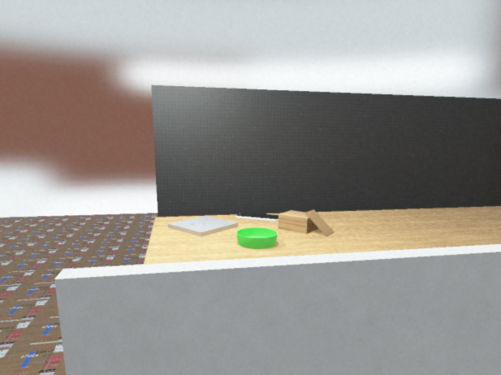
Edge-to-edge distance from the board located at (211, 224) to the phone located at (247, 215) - 8.7 cm
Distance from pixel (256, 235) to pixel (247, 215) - 26.7 cm
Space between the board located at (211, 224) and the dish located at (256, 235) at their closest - 10.5 cm
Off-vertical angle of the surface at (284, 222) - 0°
